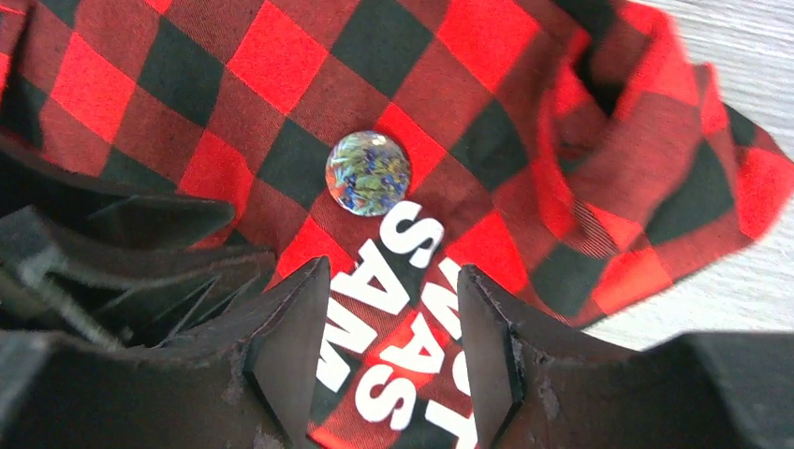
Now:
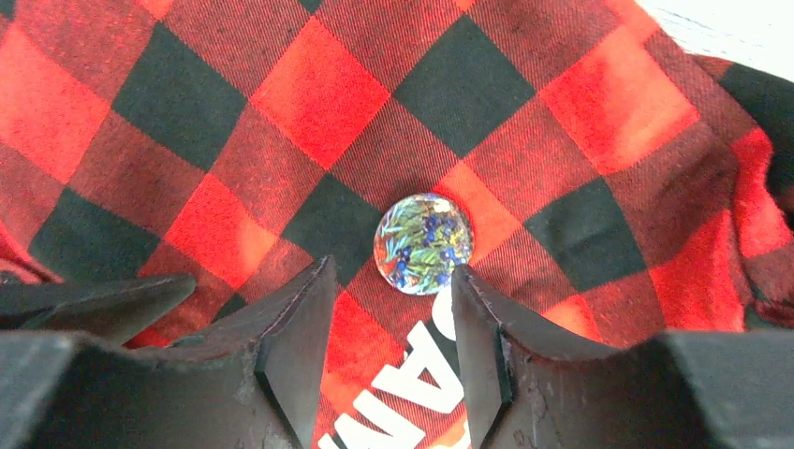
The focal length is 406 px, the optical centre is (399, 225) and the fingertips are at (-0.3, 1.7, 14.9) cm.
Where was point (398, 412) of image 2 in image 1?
[351, 312]
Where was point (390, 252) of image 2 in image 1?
[339, 179]
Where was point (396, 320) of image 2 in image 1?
[348, 236]
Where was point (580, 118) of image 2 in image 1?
[468, 48]
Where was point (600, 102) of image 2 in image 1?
[479, 32]
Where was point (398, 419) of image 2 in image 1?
[352, 318]
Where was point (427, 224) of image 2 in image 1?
[368, 155]
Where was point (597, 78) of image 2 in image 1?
[473, 12]
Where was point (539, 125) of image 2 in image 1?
[442, 62]
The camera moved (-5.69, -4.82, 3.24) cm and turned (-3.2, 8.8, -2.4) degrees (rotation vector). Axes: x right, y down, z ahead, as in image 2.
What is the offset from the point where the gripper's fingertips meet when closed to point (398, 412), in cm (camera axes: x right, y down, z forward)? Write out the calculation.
Match in image 1: (351, 312)
Lens distortion: small
Corrected for the turn = (351, 312) rotated by (3.2, -8.8, 2.4) degrees = (284, 287)
Shift in y = 287 - 412 = -125 px
Pixels from centre = 287 - 225 = 62 px
Depth = (focal length * move down - pixels from centre * move ahead) / shift = (406 * (-4.82) - 62 * 3.24) / (-125) = (-1956.92 - 200.88) / (-125) = -2157.8 / (-125) = 17.3 cm
Right of the camera = (x - centre x) * depth / focal length = (398 - 399) * 17.3 / 406 = 0.0 cm
Down from the camera = (y - centre y) * depth / focal length = (412 - 225) * 17.3 / 406 = 8.0 cm
Offset = (right, down, depth) - fingertips = (0.0, 8.0, 17.3) - (-0.3, 1.7, 14.9) = (0.3, 6.3, 2.4) cm
If I closed now, would that point be between the fingertips? no
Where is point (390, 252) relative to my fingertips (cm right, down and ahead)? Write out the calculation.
Match in image 1: (339, 179)
Lens distortion: small
Corrected for the turn = (339, 179) rotated by (3.2, -8.8, 2.4) degrees = (275, 150)
Shift in x = 275 - 390 = -115 px
Pixels from centre = 275 - 399 = -124 px
Depth = (focal length * move right - pixels from centre * move ahead) / shift = (406 * (-5.69) - (-124) * 3.24) / (-115) = (-2310.14 - (-401.76)) / (-115) = -1908.38 / (-115) = 16.6 cm
Right of the camera = (x - centre x) * depth / focal length = (390 - 399) * 16.6 / 406 = -0.4 cm
Down from the camera = (y - centre y) * depth / focal length = (252 - 225) * 16.6 / 406 = 1.1 cm
Offset = (right, down, depth) - fingertips = (-0.4, 1.1, 16.6) - (-0.3, 1.7, 14.9) = (-0.1, -0.6, 1.7) cm
If I closed now, would that point be between the fingertips? no
